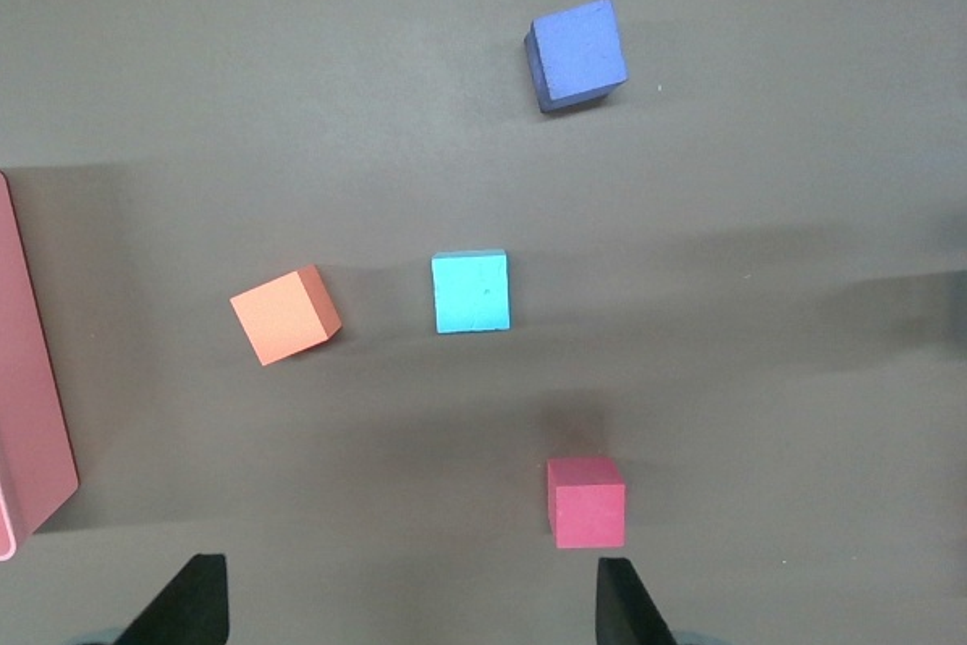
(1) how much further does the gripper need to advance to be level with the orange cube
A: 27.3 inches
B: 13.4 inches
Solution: B
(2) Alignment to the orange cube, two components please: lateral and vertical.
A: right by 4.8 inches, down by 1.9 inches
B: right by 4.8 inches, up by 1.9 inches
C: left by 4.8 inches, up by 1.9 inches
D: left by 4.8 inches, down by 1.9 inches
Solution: C
